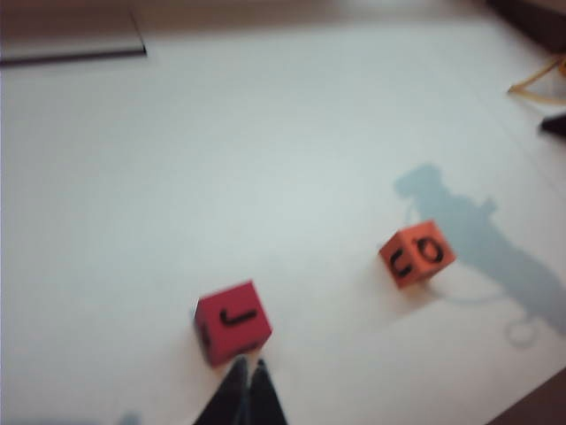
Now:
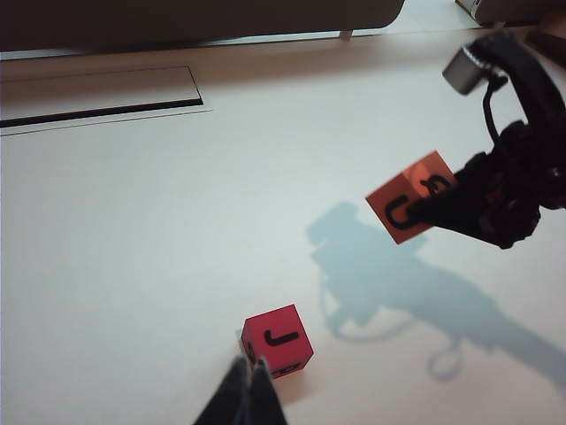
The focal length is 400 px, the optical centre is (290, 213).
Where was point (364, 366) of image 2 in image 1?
[326, 340]
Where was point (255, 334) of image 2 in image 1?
[209, 313]
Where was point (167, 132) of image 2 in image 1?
[103, 85]
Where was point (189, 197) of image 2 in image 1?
[131, 160]
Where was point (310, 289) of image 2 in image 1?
[269, 261]
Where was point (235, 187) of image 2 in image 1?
[184, 150]
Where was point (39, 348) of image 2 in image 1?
out of view
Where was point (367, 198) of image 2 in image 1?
moved
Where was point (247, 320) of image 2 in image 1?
[200, 298]
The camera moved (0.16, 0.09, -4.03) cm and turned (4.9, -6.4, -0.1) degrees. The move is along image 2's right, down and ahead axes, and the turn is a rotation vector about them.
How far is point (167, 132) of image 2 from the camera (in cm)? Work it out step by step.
Match in image 1: (103, 85)
Lens distortion: small
Corrected for the turn = (103, 85) rotated by (-4.9, 6.4, 0.1) degrees = (159, 126)
Parallax in x = 159 - 167 = -8 px, too small to triangulate
Depth ≈ 58.3 cm
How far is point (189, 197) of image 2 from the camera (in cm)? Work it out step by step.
Match in image 1: (131, 160)
Lens distortion: small
Corrected for the turn = (131, 160) rotated by (-4.9, 6.4, 0.1) degrees = (182, 196)
Parallax in x = 182 - 189 = -7 px, too small to triangulate
Depth ≈ 52.3 cm
